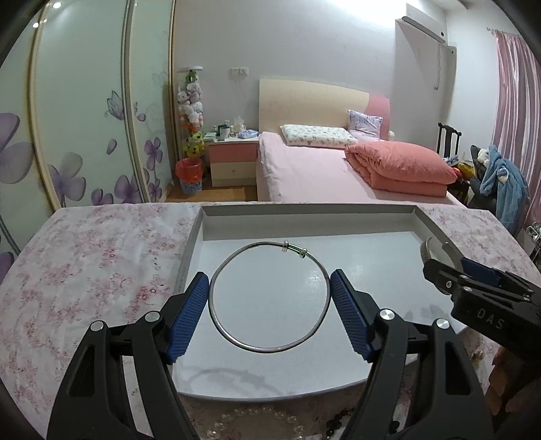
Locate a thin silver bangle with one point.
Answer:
[230, 332]

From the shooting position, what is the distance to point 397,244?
0.25 meters

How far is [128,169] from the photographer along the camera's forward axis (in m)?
1.15

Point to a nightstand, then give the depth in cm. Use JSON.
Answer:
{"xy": [233, 162], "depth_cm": 184.5}

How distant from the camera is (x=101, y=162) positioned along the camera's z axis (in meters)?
0.84

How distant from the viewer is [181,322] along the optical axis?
0.07 metres

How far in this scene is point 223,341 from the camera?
14.6 centimetres

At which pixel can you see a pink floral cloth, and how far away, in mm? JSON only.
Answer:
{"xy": [101, 257], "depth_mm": 206}

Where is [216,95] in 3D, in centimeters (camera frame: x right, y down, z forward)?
(-52.5, -123.4, 176.4)

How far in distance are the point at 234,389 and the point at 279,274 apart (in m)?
0.12

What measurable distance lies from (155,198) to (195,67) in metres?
1.27

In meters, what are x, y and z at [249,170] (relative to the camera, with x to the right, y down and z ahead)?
(-0.189, -0.461, 1.890)

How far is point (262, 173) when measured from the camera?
4.656 feet

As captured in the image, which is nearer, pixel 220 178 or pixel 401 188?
pixel 401 188

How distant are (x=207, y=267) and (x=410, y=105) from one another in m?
2.90

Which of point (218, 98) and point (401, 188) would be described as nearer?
point (401, 188)

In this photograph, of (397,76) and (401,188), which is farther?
(397,76)

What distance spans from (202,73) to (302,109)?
3.543 ft

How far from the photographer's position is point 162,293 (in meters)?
0.18

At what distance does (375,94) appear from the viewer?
1.81 meters

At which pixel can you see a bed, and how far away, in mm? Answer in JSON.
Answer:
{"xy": [338, 169], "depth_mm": 1305}

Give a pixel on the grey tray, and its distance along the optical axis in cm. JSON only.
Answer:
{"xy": [304, 209], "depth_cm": 26.4}
